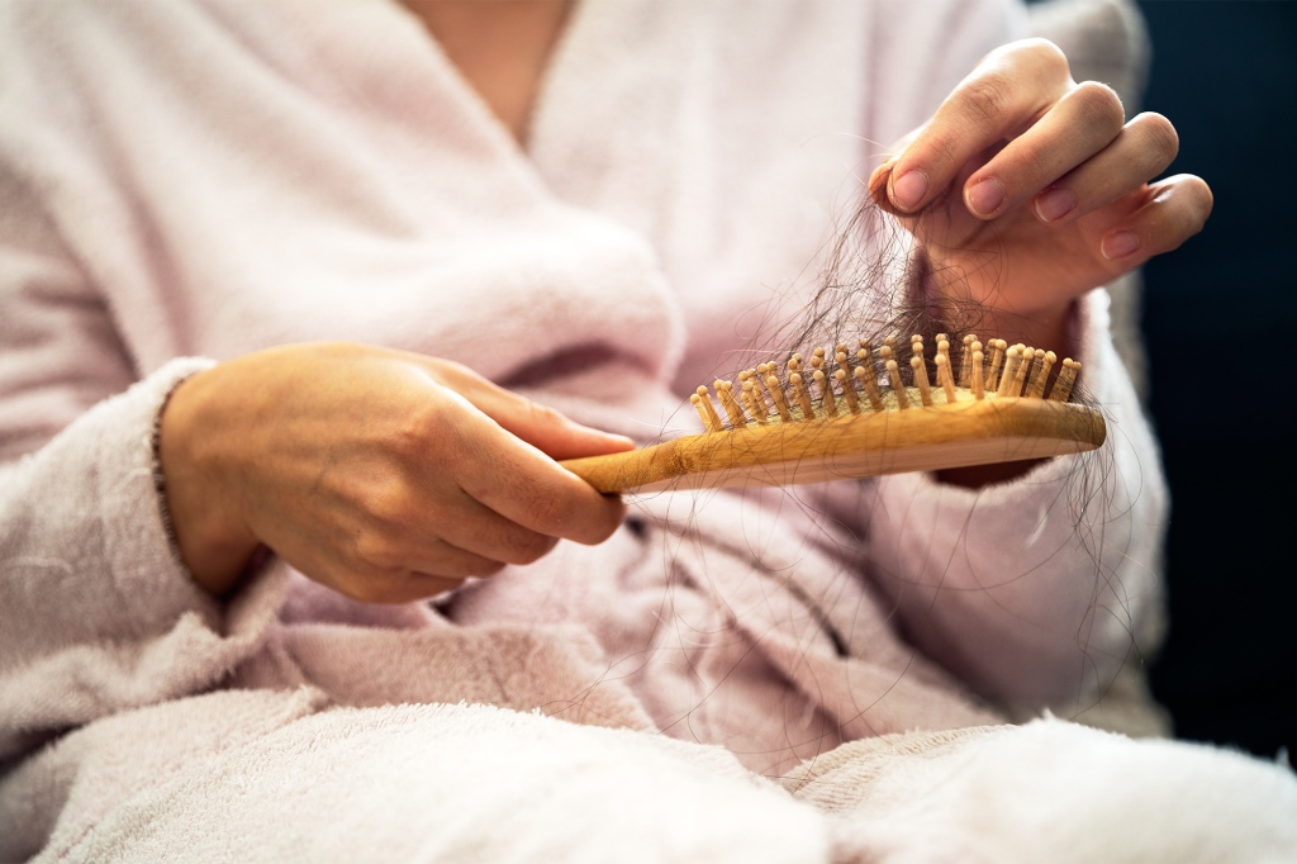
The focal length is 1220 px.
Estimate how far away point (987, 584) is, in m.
0.450
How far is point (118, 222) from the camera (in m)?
0.501
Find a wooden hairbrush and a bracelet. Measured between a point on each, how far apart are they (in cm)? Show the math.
Wooden hairbrush: pixel (865, 421), depth ≈ 32.5 cm
Bracelet: pixel (162, 476), depth ≈ 42.4 cm
Offset in the image plane ≈ 22.7 cm
Depth offset = 42.4 − 32.5 = 9.9 cm
Straight-line distance = √(offset in the image plane² + depth offset²) = √(22.7² + 9.9²) = 24.8 cm
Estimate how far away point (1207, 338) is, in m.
0.591
